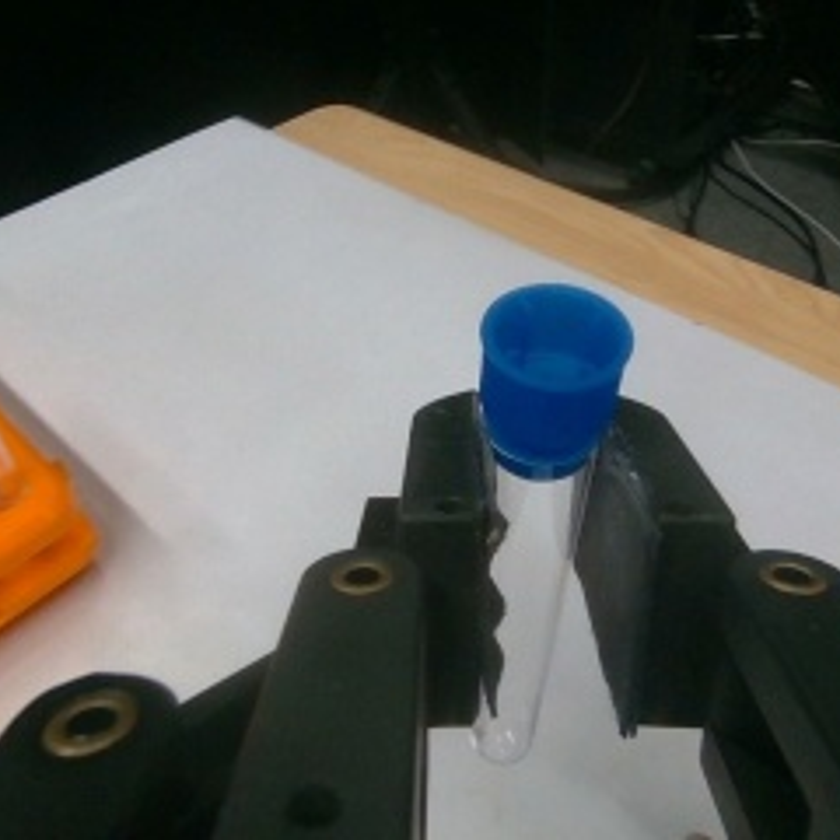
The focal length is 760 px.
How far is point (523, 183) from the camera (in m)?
0.538
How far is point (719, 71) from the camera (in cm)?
166.6
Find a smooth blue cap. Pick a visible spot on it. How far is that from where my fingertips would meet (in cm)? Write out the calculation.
Where the fingertips would meet: pixel (517, 462), depth ≈ 11.2 cm
Smooth blue cap: pixel (554, 330), depth ≈ 6.9 cm
Ahead = object depth − fingertip depth = 6.9 − 11.2 = -4.3 cm
Right of the fingertips ≈ 0.0 cm
Down from the fingertips ≈ -1.5 cm
Distance = √(ahead² + right² + down²) = √((-4.3)² + 0.0² + (-1.5)²) = 4.6 cm
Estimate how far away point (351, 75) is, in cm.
152.2
